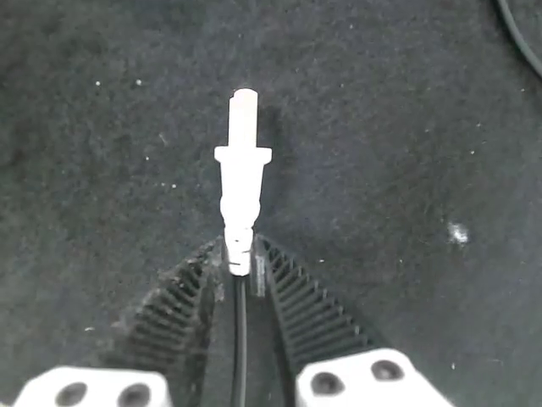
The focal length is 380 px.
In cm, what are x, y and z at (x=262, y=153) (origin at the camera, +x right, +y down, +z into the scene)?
(-0.1, -1.3, 11.5)

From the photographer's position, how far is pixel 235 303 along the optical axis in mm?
134

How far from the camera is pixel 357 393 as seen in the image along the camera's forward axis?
0.070 m

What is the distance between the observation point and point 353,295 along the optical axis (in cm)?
15.2

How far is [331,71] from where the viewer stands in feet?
0.427

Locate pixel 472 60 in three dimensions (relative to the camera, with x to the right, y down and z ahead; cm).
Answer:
(7.5, -5.0, 14.0)

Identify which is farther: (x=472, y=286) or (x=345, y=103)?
(x=472, y=286)

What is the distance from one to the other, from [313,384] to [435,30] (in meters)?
0.122

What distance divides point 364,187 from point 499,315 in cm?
9.1

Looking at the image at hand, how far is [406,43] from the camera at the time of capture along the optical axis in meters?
0.133

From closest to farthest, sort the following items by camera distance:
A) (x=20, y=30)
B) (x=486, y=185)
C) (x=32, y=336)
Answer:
(x=20, y=30)
(x=32, y=336)
(x=486, y=185)

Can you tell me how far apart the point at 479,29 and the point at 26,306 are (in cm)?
18.3

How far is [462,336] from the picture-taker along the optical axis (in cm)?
16.8

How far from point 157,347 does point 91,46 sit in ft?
0.286

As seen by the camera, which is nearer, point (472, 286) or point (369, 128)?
point (369, 128)

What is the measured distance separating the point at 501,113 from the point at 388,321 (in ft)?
0.304

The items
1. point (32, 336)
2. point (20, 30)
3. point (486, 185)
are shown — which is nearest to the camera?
point (20, 30)

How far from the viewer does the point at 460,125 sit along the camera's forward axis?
145 mm

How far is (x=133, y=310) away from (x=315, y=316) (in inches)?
1.72

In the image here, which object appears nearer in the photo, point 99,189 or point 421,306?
point 99,189

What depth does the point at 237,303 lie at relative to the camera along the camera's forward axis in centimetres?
13.2

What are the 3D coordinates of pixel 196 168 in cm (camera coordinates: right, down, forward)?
(-2.3, -1.0, 12.8)

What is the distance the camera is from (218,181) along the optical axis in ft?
0.429
